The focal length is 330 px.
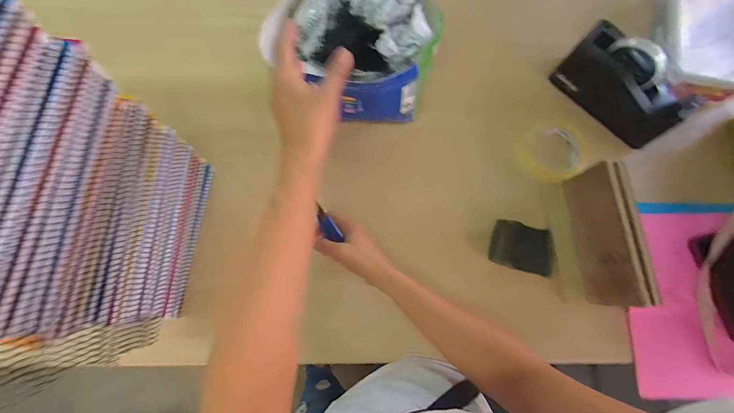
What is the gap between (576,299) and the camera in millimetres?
521

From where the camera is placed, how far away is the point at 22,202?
0.855ft

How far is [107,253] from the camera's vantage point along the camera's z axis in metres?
0.350

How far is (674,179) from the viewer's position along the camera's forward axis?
69.5 centimetres

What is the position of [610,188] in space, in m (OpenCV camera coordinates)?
(0.335, -0.025, 0.458)

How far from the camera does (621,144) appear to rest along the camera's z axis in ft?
2.027

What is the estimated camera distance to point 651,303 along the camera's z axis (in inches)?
16.65

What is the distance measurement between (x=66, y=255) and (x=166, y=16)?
2.074 feet

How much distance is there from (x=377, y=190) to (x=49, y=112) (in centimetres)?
57.9

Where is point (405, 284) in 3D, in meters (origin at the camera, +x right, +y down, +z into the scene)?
(0.049, 0.099, 0.422)

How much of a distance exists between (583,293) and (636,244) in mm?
121

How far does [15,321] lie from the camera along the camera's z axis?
0.265m

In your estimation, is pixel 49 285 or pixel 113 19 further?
pixel 113 19

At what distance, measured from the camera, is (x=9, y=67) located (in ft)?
0.772

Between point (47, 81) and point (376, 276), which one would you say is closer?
point (47, 81)

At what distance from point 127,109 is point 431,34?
0.392 m

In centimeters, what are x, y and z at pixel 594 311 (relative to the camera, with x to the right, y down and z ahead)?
(35.6, 16.3, 52.0)

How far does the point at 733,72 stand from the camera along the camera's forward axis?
59.5 centimetres

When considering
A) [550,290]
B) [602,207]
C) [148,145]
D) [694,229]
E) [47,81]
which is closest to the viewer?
[47,81]

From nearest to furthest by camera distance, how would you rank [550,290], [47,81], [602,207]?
[47,81] < [602,207] < [550,290]

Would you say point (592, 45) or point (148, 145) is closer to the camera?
point (148, 145)

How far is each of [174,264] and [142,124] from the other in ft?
0.682

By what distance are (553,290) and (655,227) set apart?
0.382 m
